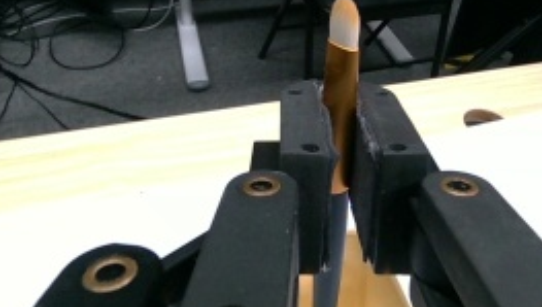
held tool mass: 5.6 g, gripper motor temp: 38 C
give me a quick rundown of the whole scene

A black two-jaw gripper is holding what looks like a paintbrush upright, with its pale tip pointing up. Behind it is a light table with a white area and a round hole on the right. Past the table there's a dark grey floor with loose black cables and some furniture legs.

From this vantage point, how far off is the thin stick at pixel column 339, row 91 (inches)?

3.9 in

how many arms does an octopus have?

An octopus has eight arms.

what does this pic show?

Black gripper jaws clamping an upright brush-like tool with a shiny copper-coloured section, over a light table.

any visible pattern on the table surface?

Yes, the pale yellowish part of the table has faint wood-grain streaks.

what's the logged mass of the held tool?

The held tool's mass is logged as 5.6 g.

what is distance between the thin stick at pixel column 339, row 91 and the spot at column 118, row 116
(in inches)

53.9 in

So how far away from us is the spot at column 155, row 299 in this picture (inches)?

2.4 in

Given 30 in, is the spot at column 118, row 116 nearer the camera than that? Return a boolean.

false

